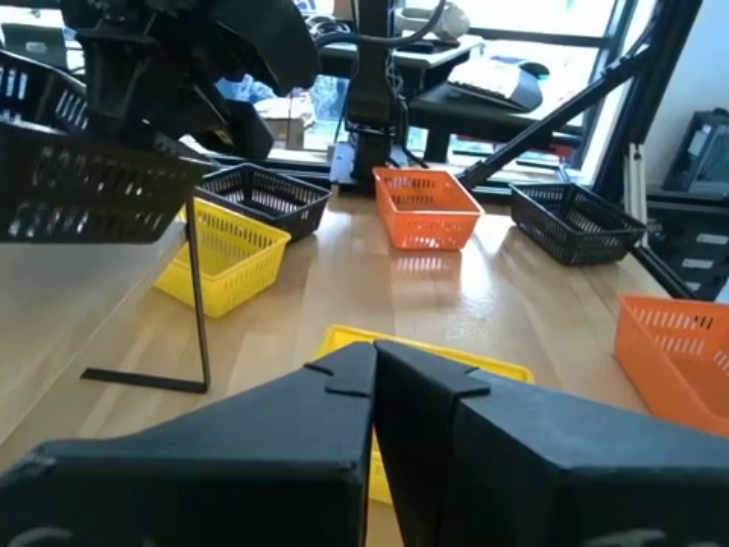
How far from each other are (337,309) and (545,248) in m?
0.331

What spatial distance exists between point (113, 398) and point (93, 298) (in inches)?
6.89

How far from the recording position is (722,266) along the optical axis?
2.873 feet

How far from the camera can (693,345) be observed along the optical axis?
50.4 cm

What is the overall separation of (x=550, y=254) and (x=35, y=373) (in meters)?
0.631

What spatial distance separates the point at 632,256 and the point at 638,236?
69 millimetres

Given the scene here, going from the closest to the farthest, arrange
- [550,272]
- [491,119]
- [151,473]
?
[151,473] → [550,272] → [491,119]

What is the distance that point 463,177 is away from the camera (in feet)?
2.663

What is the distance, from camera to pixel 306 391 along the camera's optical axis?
6.6cm

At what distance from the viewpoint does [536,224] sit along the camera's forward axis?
69.8 cm

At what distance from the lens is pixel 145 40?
248 mm

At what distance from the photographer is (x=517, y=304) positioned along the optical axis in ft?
1.856

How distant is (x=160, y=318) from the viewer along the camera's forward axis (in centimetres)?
47.6

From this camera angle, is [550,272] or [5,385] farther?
[550,272]

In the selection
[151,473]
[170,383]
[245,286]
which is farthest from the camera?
[245,286]

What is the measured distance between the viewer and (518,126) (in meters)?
1.121

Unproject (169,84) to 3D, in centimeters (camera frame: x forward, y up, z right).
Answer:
(26.5, 10.5, -10.8)

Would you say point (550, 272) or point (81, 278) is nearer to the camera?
point (81, 278)

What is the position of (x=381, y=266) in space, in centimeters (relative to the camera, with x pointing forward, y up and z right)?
(61.1, 0.8, 2.0)

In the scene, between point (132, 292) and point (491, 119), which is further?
point (491, 119)

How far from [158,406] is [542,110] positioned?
1.096m

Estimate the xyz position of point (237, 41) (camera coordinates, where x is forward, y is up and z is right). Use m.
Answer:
(0.276, 0.132, -0.073)

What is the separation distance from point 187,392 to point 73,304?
0.599ft
